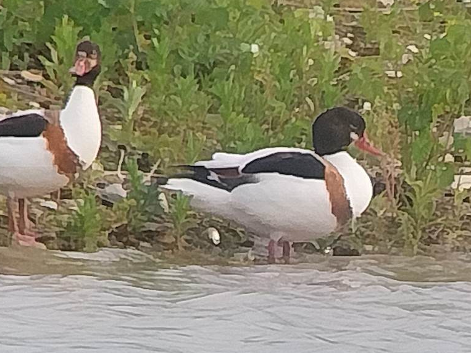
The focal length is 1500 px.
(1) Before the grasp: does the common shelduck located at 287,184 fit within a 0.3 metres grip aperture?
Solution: Yep.
